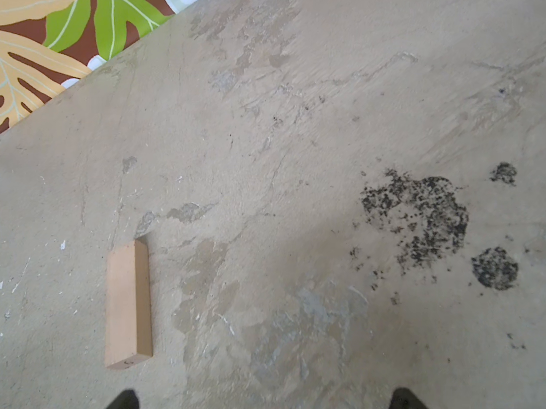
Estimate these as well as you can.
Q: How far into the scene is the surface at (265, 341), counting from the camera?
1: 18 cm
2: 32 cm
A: 1: 18 cm
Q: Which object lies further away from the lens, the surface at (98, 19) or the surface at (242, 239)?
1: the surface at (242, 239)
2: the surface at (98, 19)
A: 2: the surface at (98, 19)
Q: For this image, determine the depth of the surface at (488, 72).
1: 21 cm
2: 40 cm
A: 1: 21 cm
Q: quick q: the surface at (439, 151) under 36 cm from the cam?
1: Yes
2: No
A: 1: Yes
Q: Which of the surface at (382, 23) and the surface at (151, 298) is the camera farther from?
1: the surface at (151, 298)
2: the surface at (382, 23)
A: 2: the surface at (382, 23)
